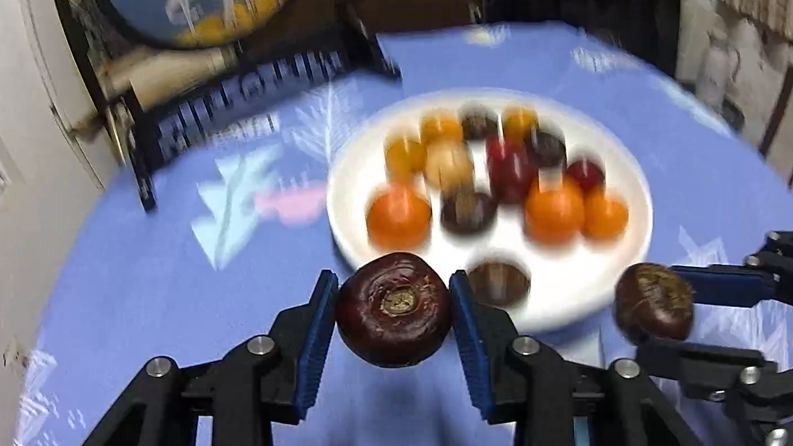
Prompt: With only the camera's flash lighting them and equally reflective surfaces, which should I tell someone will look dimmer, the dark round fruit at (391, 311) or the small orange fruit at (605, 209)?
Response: The small orange fruit

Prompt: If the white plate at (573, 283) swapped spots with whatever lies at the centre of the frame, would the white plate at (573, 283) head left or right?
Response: Left

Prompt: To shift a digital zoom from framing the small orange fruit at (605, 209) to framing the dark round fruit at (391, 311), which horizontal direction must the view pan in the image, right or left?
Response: Left

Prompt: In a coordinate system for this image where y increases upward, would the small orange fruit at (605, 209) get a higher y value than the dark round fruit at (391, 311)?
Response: Yes

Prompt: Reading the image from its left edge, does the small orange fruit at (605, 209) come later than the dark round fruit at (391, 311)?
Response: Yes

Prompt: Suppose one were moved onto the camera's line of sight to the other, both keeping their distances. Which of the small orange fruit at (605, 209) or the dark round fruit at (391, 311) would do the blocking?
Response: The dark round fruit

